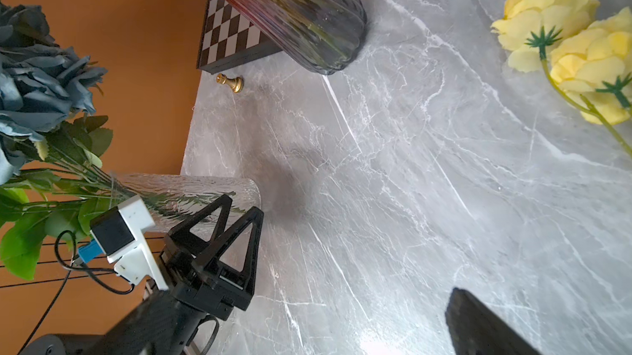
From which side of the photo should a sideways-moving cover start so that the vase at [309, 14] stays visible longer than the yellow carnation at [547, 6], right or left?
Right
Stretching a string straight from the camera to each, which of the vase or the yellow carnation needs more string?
The vase
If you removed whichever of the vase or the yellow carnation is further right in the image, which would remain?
The vase
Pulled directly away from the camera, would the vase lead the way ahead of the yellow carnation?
Yes
